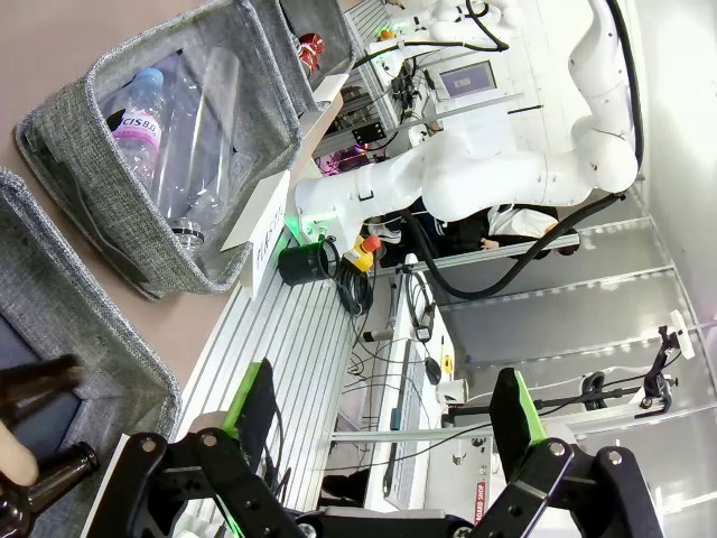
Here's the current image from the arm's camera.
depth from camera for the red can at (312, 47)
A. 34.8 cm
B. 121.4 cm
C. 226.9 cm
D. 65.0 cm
D
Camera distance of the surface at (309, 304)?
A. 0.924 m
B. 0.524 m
A
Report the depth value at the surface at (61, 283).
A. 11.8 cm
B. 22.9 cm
B
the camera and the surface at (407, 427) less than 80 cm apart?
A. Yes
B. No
B
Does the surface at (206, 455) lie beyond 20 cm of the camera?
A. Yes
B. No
B
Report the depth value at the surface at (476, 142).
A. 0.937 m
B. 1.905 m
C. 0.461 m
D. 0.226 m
B
